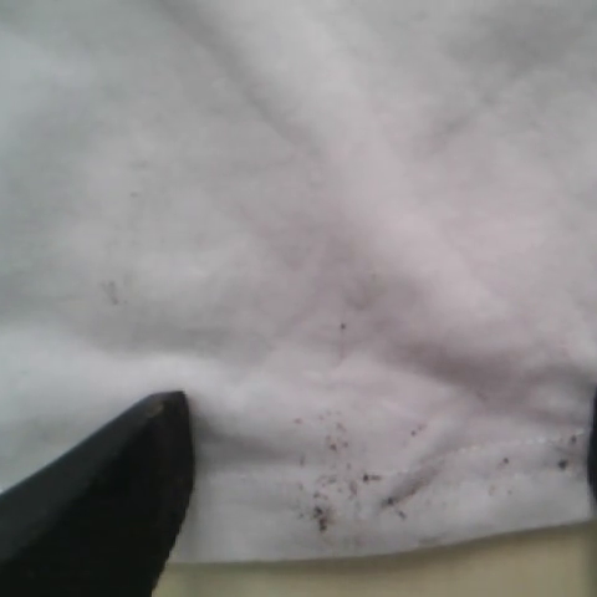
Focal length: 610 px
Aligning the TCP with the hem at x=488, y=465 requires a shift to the right.
